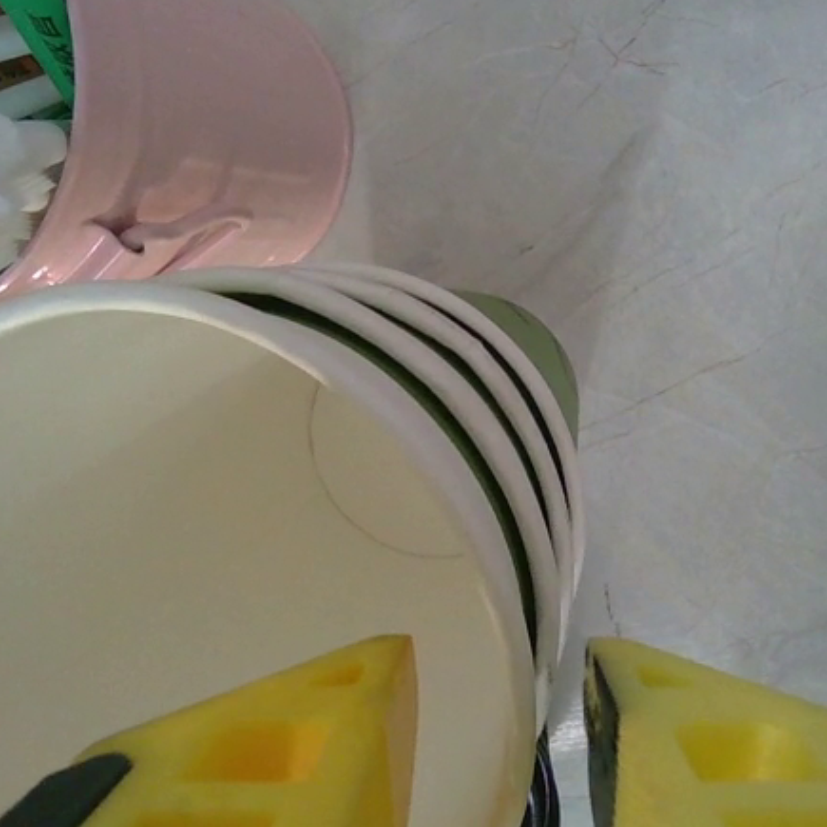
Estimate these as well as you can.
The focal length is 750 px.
Operator: To reach the pink cup at pixel x=211, y=105, how far do I go left or right, up or down, forward or back?
Robot: 62 millimetres to the left, 57 millimetres up, 105 millimetres forward.
